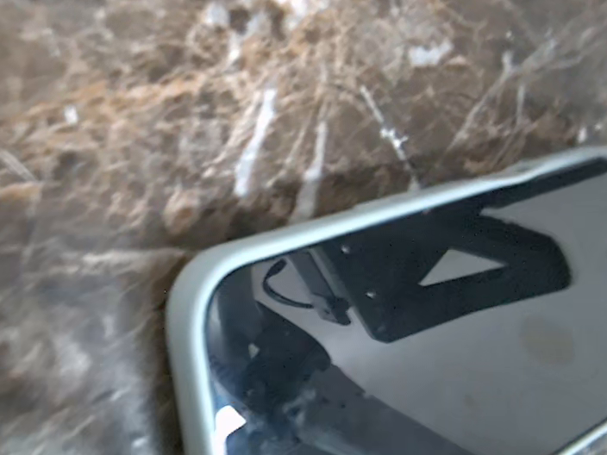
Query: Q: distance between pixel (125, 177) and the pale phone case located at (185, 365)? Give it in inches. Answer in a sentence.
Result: Measured in 3D, the distance from pixel (125, 177) to the pale phone case located at (185, 365) is 1.3 in.
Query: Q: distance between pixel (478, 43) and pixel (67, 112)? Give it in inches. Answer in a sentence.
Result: Measured in 3D, the distance from pixel (478, 43) to pixel (67, 112) is 4.6 in.
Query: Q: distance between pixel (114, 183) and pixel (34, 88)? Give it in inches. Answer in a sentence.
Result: Measured in 3D, the distance from pixel (114, 183) to pixel (34, 88) is 0.9 in.
